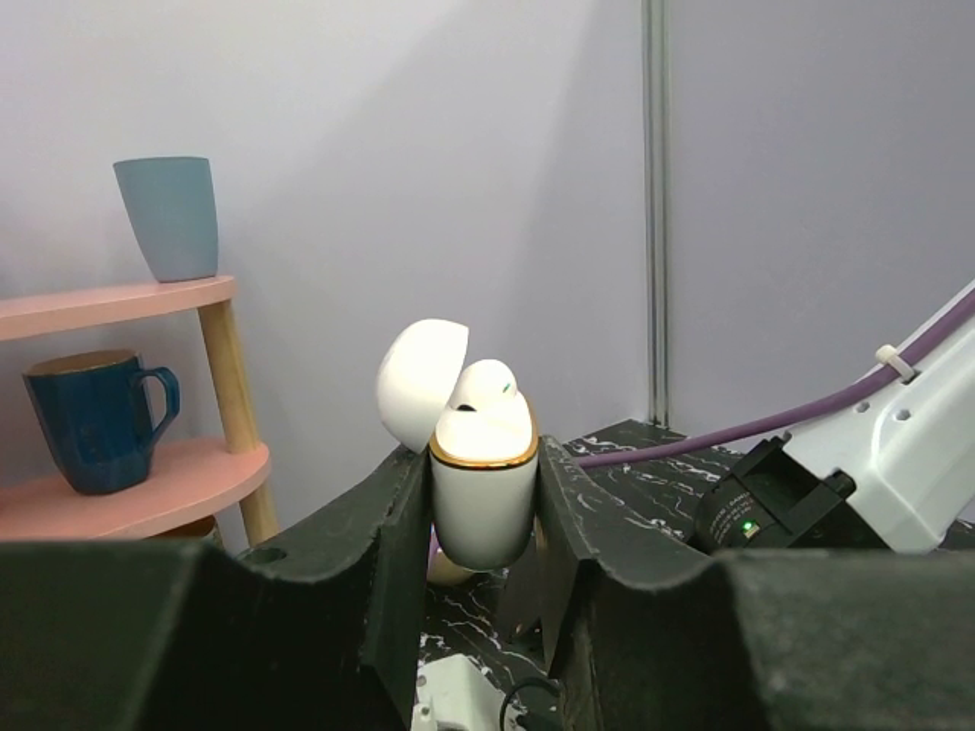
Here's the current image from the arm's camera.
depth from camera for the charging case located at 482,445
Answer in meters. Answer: The camera is 0.115 m from the charging case located at 482,445.
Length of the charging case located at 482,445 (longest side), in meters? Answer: Approximately 0.052 m.
